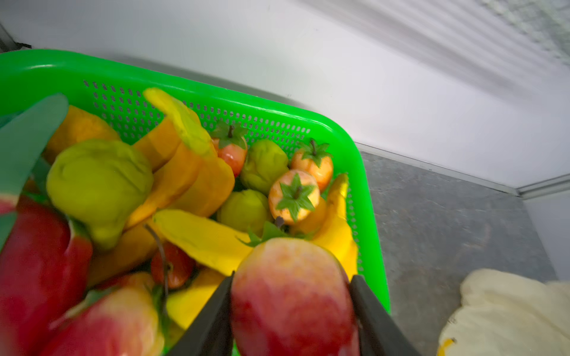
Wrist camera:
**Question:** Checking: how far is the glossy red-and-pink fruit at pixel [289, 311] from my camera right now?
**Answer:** 2.7 inches.

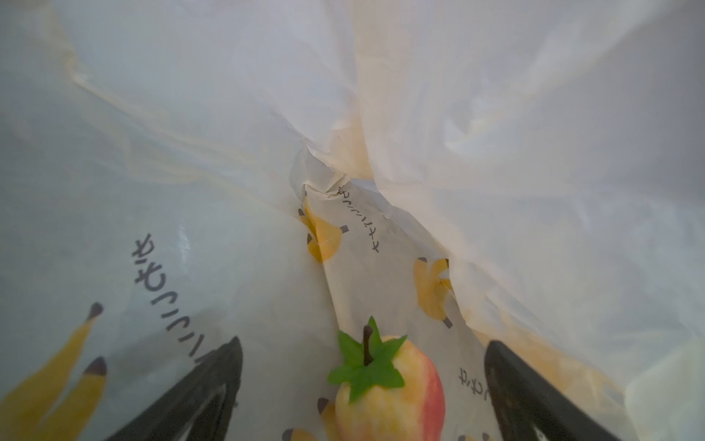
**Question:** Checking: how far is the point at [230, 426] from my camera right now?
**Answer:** 4.2 inches.

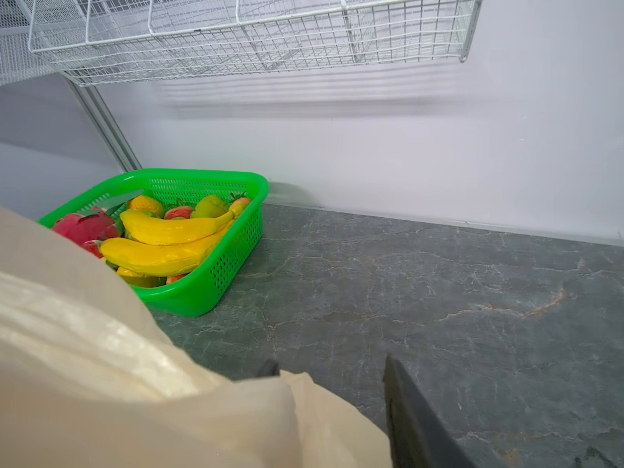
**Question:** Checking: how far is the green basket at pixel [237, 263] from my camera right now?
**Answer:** 17.2 inches.

